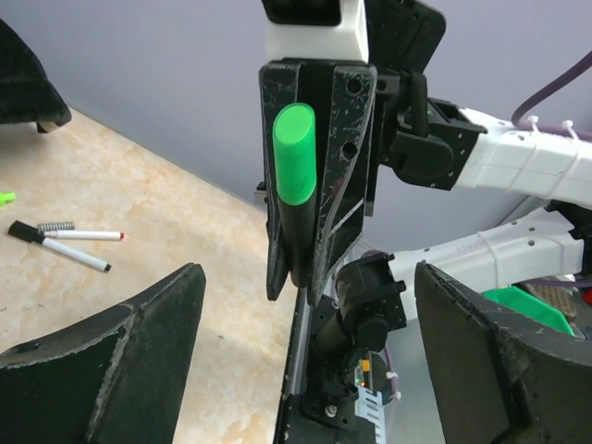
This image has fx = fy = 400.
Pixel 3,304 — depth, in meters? 0.366
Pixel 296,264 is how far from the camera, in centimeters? 19.8
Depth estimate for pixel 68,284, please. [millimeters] 414
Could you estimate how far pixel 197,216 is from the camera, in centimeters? 60.2
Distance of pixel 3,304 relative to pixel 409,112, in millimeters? 390
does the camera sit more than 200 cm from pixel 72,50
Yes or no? No.
